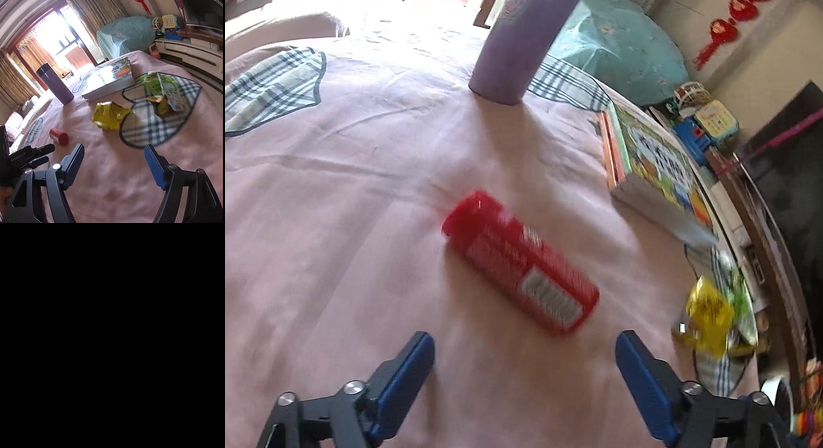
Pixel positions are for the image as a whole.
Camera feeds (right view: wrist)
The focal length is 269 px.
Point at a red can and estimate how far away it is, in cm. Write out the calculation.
Position in the image: (520, 264)
Edges: (454, 207), (586, 319)
Apparent span = sqrt((586 - 454)^2 + (319 - 207)^2) = 173 px
True span ≈ 8.9 cm
Distance from the camera = focal length * true span / apparent span = 269 * 8.9 / 173 = 13.8 cm
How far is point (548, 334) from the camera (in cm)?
14.7
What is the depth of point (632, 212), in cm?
23.6
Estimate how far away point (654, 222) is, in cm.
24.4
